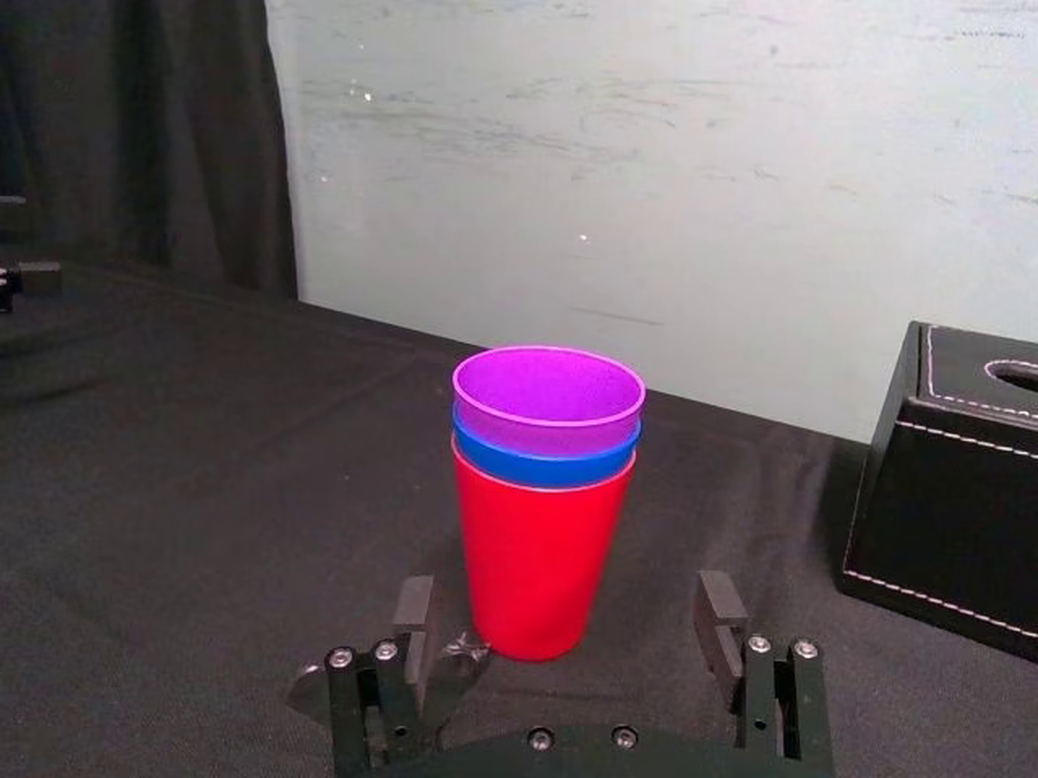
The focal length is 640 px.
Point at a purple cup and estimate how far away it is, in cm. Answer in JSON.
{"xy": [545, 401], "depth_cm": 23.9}
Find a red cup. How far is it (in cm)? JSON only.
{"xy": [536, 542], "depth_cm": 20.3}
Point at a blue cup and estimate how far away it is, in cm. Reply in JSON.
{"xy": [510, 465], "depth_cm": 19.2}
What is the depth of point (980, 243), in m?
0.588
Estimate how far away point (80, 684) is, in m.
0.214
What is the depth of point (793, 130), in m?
0.623
